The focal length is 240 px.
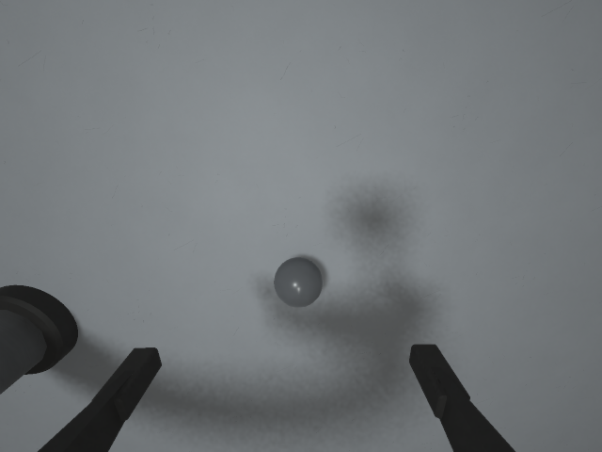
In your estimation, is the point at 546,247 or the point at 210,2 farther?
the point at 546,247

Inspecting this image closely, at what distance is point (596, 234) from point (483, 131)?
158 mm

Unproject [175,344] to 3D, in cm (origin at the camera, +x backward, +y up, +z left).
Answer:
(-25.5, -12.4, 13.2)

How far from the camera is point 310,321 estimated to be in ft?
0.823

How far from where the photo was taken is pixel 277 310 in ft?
0.807

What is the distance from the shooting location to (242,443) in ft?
0.990

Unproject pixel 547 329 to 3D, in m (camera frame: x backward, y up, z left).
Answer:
(-0.262, -0.111, -0.266)

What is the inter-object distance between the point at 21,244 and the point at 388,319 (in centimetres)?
35.3

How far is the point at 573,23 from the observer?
0.589 feet

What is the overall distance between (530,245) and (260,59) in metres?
0.292

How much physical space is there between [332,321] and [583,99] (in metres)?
0.285

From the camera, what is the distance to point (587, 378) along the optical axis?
284 millimetres

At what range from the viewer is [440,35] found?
7.07 inches

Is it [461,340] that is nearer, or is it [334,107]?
[334,107]

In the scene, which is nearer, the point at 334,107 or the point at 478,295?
the point at 334,107

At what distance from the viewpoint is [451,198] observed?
21.6 centimetres

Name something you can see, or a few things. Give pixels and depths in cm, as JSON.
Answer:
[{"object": "ball", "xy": [298, 282], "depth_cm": 19.2}]

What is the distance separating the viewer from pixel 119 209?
0.211 meters
